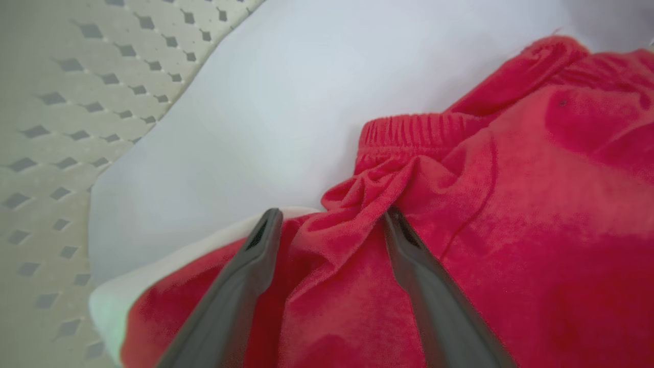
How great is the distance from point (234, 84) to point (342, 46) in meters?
0.063

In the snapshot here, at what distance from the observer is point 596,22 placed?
11.5cm

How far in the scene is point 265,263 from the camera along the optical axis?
8.4 cm

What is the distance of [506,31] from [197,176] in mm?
184

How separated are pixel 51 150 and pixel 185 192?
0.056 metres

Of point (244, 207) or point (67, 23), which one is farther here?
point (244, 207)

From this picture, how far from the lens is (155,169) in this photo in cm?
13.2

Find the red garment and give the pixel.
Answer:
[511, 204]

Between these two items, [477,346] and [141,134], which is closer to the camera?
[477,346]

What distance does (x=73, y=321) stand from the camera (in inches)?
3.86

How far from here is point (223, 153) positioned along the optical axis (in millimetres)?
138

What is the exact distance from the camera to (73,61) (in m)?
0.082

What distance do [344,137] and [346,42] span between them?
5.2 cm

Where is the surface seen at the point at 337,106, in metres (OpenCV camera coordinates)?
(0.006, -0.050, 0.138)

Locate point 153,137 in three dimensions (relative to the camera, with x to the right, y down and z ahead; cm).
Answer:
(-9.3, -3.1, 13.1)

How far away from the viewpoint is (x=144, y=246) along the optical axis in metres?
0.128

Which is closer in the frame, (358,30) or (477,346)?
(477,346)

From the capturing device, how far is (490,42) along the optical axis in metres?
0.129
